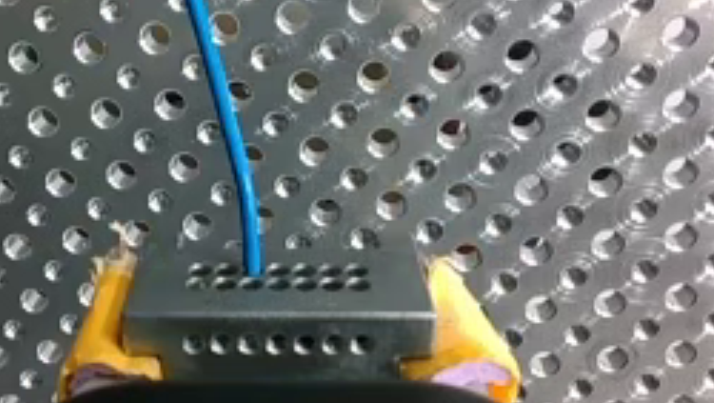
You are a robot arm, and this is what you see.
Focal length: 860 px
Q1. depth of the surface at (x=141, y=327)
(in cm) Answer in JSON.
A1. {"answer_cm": 11.2}

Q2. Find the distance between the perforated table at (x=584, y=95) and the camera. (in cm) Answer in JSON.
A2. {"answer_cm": 24.5}

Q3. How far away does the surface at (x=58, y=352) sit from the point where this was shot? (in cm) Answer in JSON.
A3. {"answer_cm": 28.5}

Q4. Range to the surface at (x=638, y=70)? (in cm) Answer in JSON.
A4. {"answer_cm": 24.5}

